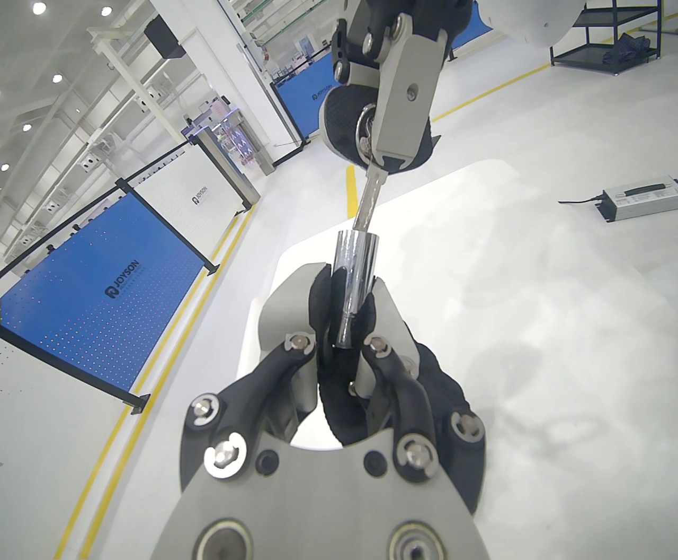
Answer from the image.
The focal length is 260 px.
Distance of the surface at (x=381, y=402) from the lens?
[A] 3.4 centimeters
[B] 7.7 centimeters
[C] 5.1 centimeters
[D] 2.3 centimeters
=> [B] 7.7 centimeters
Distance of the chrome lock cylinder at (x=354, y=276) from the lens?
[A] 6.1 centimeters
[B] 3.5 centimeters
[C] 10.7 centimeters
=> [C] 10.7 centimeters
Distance of the surface at (x=583, y=88) from the lens?
[A] 710.2 centimeters
[B] 1484.9 centimeters
[C] 162.5 centimeters
[D] 339.7 centimeters
=> [C] 162.5 centimeters
Distance of the surface at (x=515, y=296) from the lens?
[A] 15.9 centimeters
[B] 7.7 centimeters
[C] 32.8 centimeters
=> [C] 32.8 centimeters
